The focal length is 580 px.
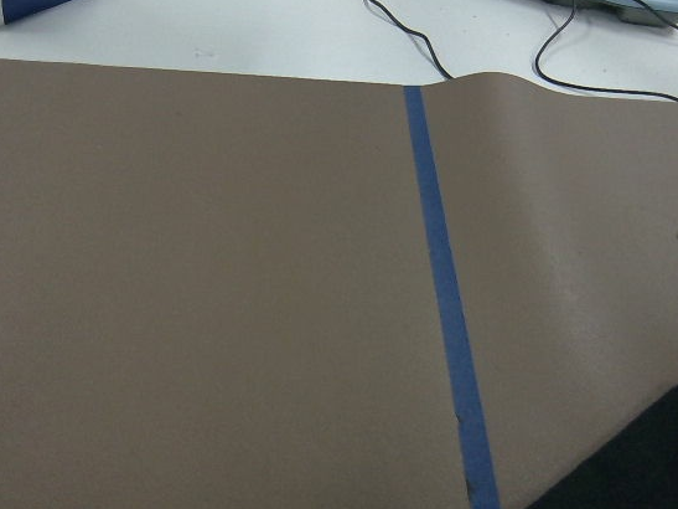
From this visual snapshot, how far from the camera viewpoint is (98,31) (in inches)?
22.02

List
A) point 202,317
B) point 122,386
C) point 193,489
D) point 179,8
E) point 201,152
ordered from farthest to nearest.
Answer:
point 179,8 > point 201,152 > point 202,317 > point 122,386 > point 193,489

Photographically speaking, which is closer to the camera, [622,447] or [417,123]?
[622,447]

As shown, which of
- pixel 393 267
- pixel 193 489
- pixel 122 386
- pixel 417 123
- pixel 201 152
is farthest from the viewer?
pixel 417 123

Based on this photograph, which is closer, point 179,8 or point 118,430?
point 118,430

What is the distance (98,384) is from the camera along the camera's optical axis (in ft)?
0.678

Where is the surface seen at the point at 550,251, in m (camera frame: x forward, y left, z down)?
(0.264, -0.098, -0.001)

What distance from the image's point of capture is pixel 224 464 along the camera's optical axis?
0.624 feet

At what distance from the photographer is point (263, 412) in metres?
0.203

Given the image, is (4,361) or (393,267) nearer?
(4,361)

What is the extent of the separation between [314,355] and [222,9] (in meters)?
0.499

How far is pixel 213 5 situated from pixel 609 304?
524 millimetres

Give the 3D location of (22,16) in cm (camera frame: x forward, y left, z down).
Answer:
(56.0, 30.2, -22.7)

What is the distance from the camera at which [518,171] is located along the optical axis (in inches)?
11.77

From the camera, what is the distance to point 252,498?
184 mm

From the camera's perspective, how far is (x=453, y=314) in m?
0.237

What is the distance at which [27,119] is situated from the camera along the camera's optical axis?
0.300 metres

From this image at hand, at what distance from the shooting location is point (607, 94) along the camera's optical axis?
56.0 centimetres

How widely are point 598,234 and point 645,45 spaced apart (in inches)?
18.57

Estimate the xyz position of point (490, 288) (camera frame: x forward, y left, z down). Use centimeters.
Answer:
(24.7, -6.5, 1.5)

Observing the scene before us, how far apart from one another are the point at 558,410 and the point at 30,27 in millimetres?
575
